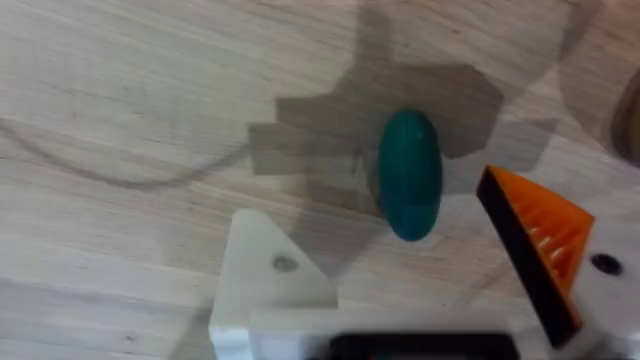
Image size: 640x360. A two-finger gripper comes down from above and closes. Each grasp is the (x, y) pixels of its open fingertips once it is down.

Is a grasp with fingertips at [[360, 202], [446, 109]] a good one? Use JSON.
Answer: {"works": true}

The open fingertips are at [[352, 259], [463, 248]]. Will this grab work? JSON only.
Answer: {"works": false, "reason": "misses"}

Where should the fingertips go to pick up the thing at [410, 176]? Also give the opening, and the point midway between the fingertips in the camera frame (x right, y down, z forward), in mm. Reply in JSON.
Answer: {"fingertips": [[355, 176], [449, 159]], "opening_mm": 52, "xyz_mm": [47, -9, 202]}

